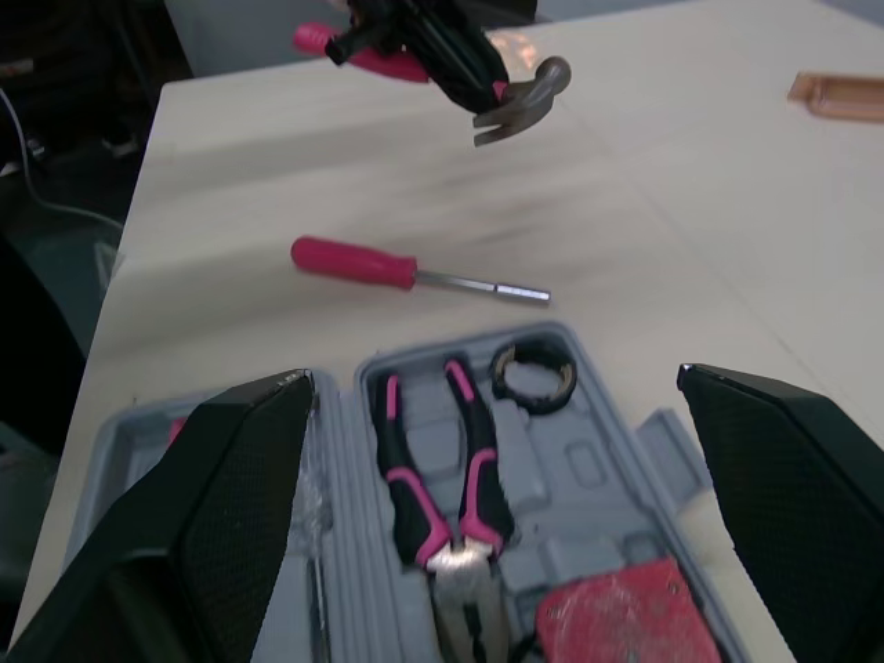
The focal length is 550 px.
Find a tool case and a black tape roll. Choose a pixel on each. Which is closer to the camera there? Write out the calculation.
Tool case: pixel (597, 489), depth ~ 23.7 cm
Black tape roll: pixel (535, 351), depth ~ 28.9 cm
Compare the depths: 23.7 < 28.9
Closer: tool case
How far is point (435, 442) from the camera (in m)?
0.260
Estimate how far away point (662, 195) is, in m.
0.407
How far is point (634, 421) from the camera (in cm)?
27.0
